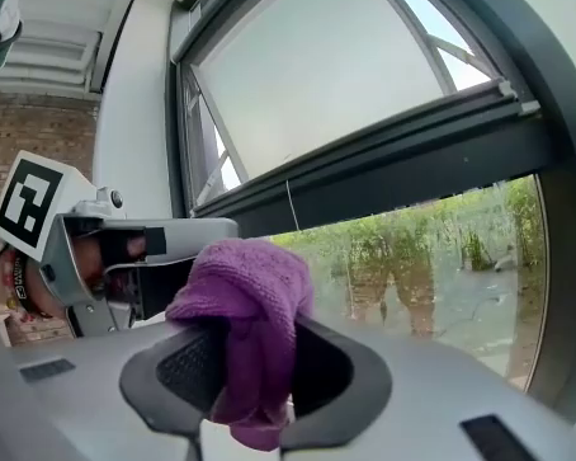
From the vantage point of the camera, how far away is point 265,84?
0.534m

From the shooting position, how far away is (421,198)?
252 millimetres

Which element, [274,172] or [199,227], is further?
[274,172]

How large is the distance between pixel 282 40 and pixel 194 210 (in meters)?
0.641

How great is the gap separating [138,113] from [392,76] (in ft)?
2.607

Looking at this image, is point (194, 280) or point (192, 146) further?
point (192, 146)

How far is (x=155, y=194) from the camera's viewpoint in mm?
527

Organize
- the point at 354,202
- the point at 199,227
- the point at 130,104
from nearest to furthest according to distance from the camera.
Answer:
the point at 199,227
the point at 354,202
the point at 130,104

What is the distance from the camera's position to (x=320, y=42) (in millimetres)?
404

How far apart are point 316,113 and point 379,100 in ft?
0.561

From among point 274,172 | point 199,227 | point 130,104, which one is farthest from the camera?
point 130,104

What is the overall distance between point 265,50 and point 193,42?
0.325 metres

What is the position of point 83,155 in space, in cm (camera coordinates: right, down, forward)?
(-162.1, -56.8, 94.0)

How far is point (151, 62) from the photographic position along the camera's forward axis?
1.666 feet

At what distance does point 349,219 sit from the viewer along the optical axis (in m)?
0.319

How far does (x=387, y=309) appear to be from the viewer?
1.297 feet

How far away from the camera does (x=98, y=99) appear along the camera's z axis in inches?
38.94

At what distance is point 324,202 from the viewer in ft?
1.100

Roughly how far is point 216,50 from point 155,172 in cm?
58.3

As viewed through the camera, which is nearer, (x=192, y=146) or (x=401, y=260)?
(x=401, y=260)

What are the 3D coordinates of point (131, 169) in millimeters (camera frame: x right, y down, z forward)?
(-491, -186, 464)

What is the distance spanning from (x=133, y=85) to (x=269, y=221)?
74.4 cm

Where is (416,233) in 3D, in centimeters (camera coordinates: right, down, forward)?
(25.5, 0.9, 35.4)
